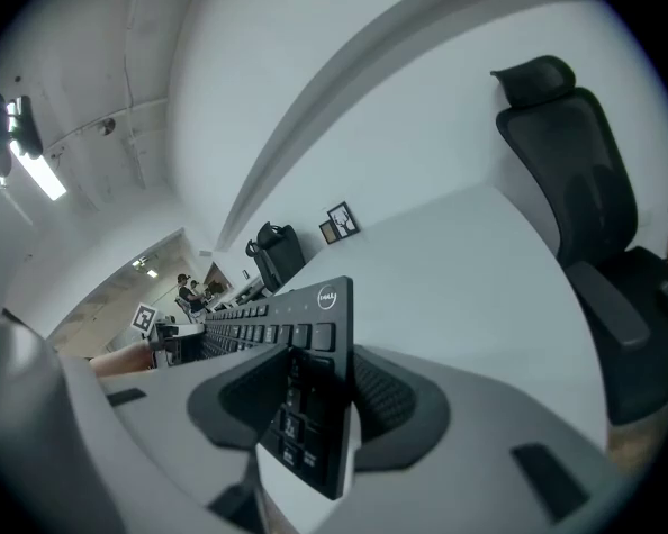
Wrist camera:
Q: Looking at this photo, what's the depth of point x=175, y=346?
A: 29.4 centimeters, roughly.
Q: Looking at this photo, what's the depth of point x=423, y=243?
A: 46.2 centimeters, roughly.
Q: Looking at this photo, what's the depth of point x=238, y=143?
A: 91.2 centimeters, roughly.
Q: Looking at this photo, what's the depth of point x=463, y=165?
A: 56.3 centimeters, roughly.
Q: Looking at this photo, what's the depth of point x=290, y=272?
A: 139.8 centimeters, roughly.
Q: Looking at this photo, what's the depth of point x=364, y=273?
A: 52.3 centimeters, roughly.
